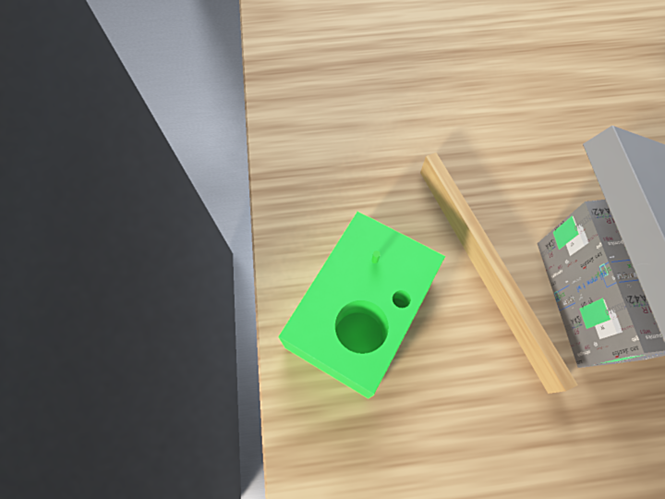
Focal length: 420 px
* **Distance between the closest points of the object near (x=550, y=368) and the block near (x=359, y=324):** 34 mm
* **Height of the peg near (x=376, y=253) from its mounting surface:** 12 mm
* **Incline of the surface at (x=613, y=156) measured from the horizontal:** 63 deg
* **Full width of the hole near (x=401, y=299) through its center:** 12 mm
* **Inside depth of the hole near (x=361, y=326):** 33 mm
